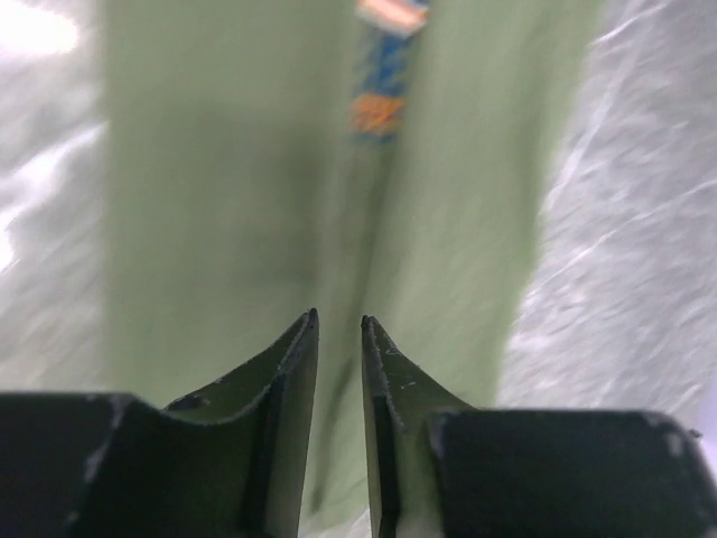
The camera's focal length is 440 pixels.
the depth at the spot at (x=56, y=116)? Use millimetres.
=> 155 mm
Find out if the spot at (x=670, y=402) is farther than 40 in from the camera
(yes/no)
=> No
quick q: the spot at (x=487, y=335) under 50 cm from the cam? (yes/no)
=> Yes
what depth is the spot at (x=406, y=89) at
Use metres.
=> 0.218 m
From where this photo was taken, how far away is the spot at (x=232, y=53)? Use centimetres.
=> 17.6 cm
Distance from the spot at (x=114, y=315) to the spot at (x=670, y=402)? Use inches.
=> 23.8 in
